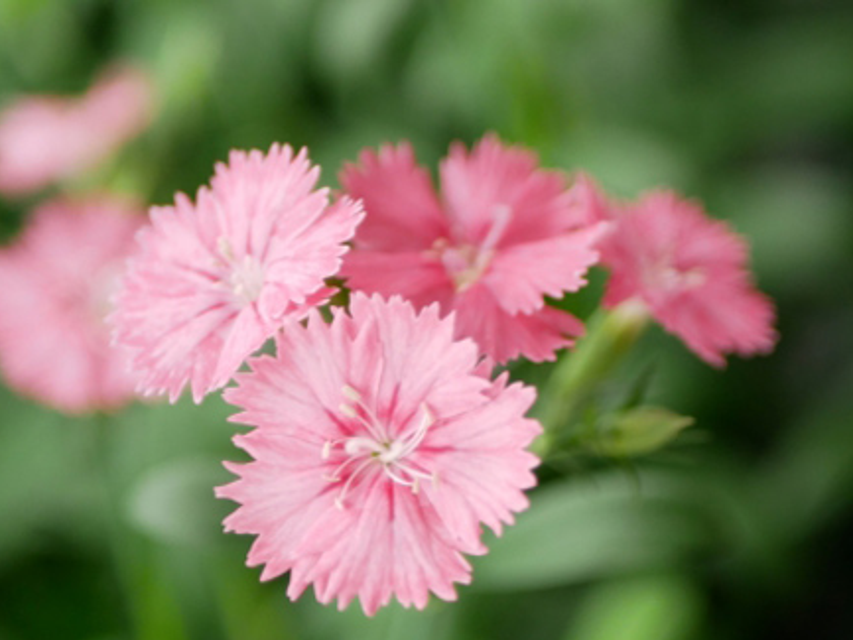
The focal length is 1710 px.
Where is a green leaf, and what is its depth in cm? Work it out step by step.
Pixel: (591, 534)
Endpoints: (473, 564), (704, 514)
Apparent span = √((704 − 473)² + (564 − 514)²) = 236 px
True span ≈ 3.5 cm
Distance = focal length × true span / apparent span = 1710 × 3.5 / 236 = 25.4 cm
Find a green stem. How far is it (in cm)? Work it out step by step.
Pixel: (588, 369)
Endpoints: (532, 448), (637, 302)
Apparent span = √((637 − 532)² + (448 − 302)²) = 180 px
True span ≈ 2.2 cm
Distance = focal length × true span / apparent span = 1710 × 2.2 / 180 = 20.9 cm
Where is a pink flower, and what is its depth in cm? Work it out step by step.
Pixel: (375, 455)
Endpoints: (288, 593), (458, 341)
Apparent span = √((458 − 288)² + (593 − 341)²) = 304 px
True span ≈ 3.0 cm
Distance = focal length × true span / apparent span = 1710 × 3.0 / 304 = 16.9 cm
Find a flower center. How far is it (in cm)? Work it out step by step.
Pixel: (377, 448)
Endpoints: (326, 442), (434, 473)
Apparent span = √((434 − 326)² + (473 − 442)²) = 112 px
True span ≈ 1.1 cm
Distance = focal length × true span / apparent span = 1710 × 1.1 / 112 = 16.8 cm
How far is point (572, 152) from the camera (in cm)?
34.5
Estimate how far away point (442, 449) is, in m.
0.17
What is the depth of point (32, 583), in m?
0.34
